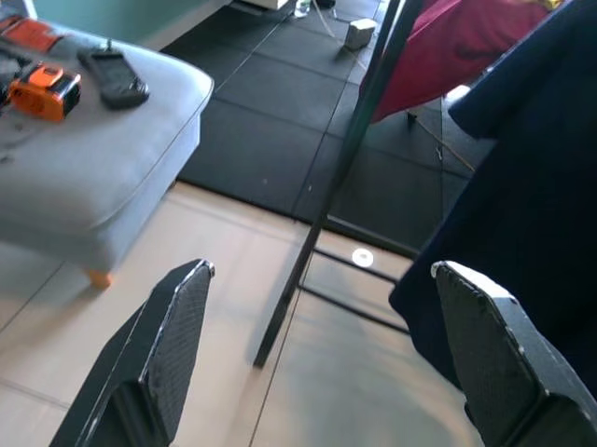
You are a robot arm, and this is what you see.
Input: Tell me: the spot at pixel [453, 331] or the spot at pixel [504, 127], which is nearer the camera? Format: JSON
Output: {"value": "spot at pixel [453, 331]"}
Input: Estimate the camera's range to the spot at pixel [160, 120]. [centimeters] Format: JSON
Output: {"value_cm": 72.9}
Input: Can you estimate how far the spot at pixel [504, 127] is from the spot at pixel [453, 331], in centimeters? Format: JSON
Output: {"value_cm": 46.7}
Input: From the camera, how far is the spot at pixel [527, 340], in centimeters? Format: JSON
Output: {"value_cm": 7.3}
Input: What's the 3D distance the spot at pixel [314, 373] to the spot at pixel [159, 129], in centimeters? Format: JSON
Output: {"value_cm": 58.9}
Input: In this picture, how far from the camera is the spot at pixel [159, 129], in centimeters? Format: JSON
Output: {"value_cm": 71.5}
